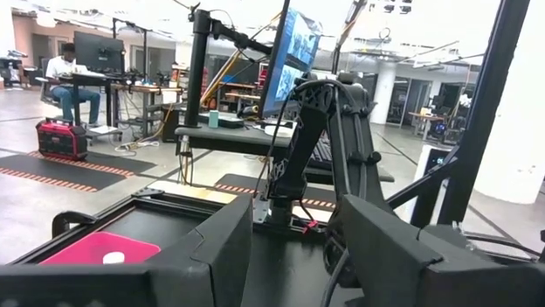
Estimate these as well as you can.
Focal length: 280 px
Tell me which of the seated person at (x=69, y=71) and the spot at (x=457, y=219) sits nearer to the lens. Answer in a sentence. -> Measured from the camera, the closer of the seated person at (x=69, y=71) and the spot at (x=457, y=219) is the spot at (x=457, y=219).
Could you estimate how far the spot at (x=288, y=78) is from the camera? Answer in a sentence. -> In this image, the depth of the spot at (x=288, y=78) is roughly 1.06 m.
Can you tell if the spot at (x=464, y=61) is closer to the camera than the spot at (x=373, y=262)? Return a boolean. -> false
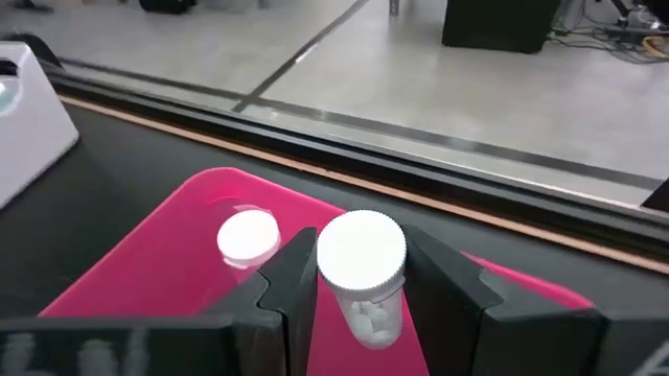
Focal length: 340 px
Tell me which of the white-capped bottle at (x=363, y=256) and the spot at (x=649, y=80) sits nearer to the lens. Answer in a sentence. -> Measured from the camera, the closer of the white-capped bottle at (x=363, y=256) and the spot at (x=649, y=80) is the white-capped bottle at (x=363, y=256).
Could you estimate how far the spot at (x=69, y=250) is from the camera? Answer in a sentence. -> In this image, the depth of the spot at (x=69, y=250) is roughly 0.24 m.
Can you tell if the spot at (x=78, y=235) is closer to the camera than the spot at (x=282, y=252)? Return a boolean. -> false
